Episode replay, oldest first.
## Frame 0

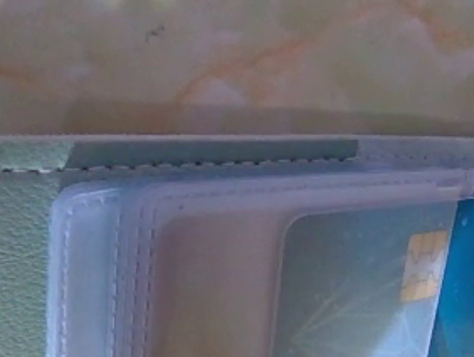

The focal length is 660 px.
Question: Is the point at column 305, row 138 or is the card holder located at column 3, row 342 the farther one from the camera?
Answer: the point at column 305, row 138

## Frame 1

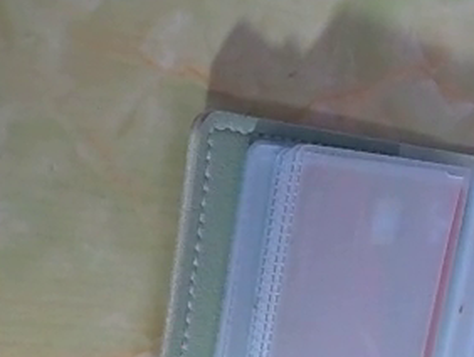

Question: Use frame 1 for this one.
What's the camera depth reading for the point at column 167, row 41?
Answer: 0.131 metres

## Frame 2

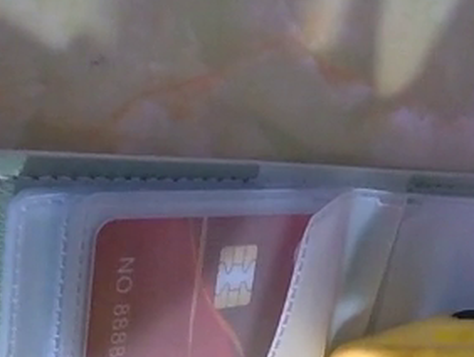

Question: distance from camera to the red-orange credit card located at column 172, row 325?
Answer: 0.107 metres

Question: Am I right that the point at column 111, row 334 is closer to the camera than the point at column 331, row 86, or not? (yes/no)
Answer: yes

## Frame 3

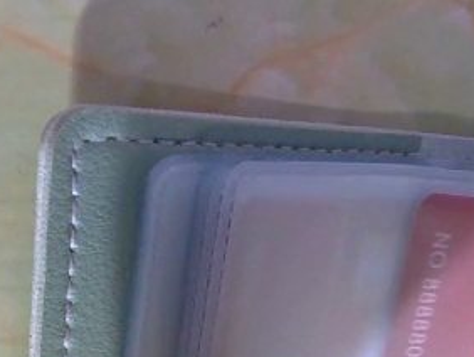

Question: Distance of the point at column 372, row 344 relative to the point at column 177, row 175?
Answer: 0.042 metres

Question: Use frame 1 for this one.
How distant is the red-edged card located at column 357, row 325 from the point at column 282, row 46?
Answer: 0.066 metres

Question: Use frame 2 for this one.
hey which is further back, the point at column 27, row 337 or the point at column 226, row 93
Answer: the point at column 226, row 93

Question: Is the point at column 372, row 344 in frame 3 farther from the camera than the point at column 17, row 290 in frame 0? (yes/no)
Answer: yes

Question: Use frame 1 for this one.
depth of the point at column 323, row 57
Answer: 0.151 metres

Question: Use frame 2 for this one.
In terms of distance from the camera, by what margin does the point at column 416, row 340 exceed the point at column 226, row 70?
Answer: 0.023 metres

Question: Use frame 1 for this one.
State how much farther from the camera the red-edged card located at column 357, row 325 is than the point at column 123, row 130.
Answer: 0.024 metres

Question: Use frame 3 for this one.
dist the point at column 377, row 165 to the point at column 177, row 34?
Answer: 0.034 metres

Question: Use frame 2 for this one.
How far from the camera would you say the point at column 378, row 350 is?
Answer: 0.136 metres

